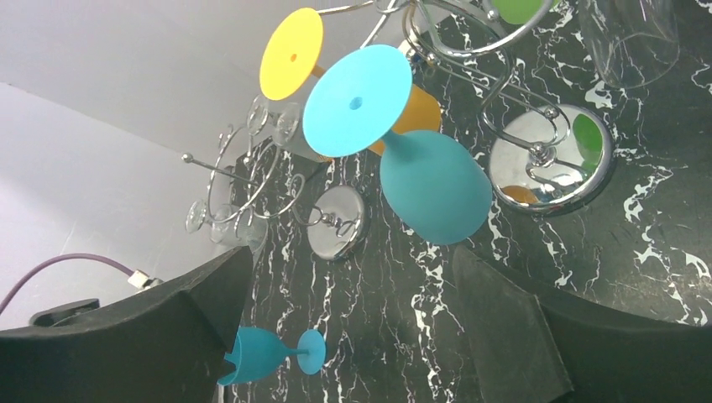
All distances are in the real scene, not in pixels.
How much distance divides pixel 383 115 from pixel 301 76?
0.336ft

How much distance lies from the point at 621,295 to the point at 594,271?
0.033 meters

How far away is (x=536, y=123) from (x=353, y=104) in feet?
1.138

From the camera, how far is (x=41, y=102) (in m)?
0.828

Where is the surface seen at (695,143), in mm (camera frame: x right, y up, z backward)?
(348, 63, -369)

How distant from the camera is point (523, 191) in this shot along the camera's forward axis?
1.498ft

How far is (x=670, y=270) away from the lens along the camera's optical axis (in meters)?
0.353

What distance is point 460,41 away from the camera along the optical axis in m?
0.626

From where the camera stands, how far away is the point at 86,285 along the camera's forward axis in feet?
2.595

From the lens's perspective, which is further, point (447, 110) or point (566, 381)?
point (447, 110)

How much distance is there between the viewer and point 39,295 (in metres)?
0.726

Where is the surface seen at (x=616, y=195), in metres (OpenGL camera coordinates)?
(0.290, 0.011, -0.402)

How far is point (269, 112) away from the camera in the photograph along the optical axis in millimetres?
463

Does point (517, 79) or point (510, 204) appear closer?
point (510, 204)

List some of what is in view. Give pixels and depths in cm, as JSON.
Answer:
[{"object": "rack", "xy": [550, 160], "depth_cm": 44.3}]

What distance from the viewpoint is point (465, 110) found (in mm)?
576

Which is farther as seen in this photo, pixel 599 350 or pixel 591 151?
pixel 591 151

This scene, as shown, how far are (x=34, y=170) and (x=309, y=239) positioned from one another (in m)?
0.626
